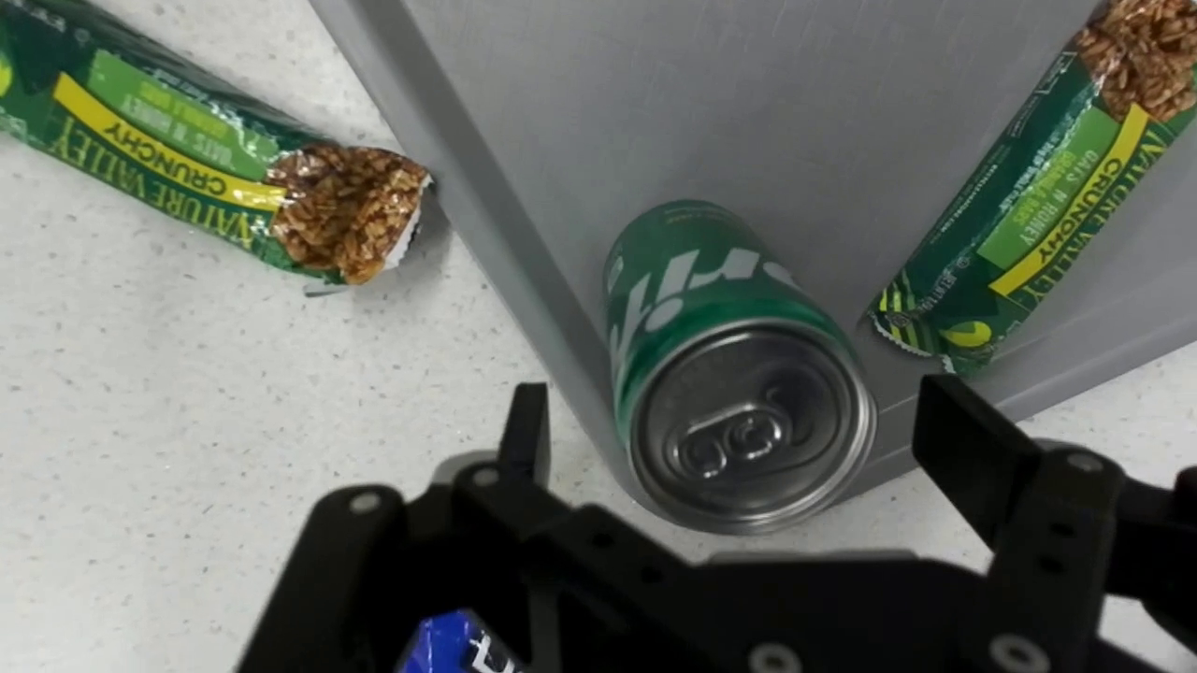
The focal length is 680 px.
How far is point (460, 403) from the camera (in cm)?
25.9
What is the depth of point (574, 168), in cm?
22.6
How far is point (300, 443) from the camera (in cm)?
26.1
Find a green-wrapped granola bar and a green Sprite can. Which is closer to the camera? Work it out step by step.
Green-wrapped granola bar: at (1095, 127), depth ≈ 20.5 cm
Green Sprite can: at (745, 408), depth ≈ 14.4 cm
Compare the depths: 14.4 < 20.5
Answer: green Sprite can
